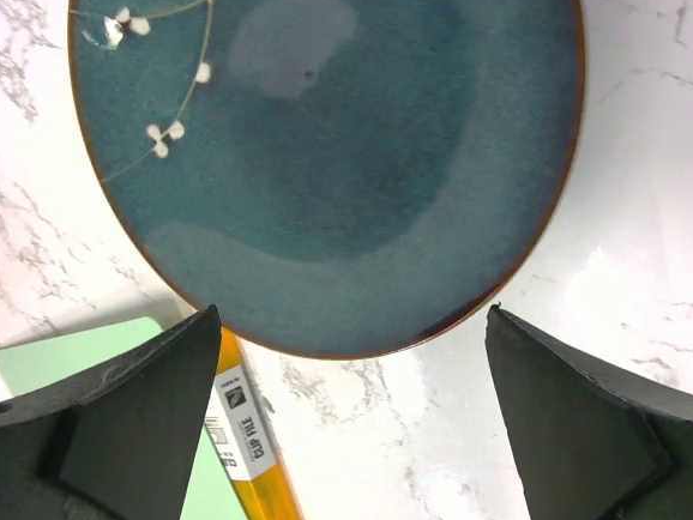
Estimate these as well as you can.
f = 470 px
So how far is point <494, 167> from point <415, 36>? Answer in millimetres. Around 57 mm
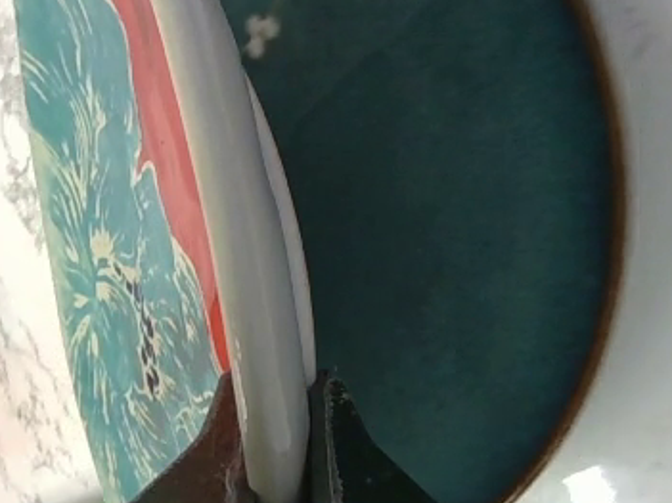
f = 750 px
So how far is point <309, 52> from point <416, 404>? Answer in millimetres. Around 109 mm
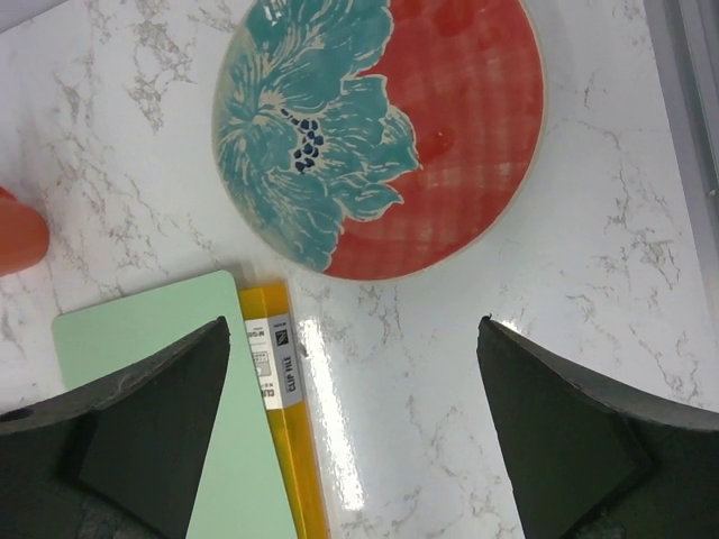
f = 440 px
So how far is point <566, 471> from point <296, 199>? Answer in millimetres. Around 247 mm
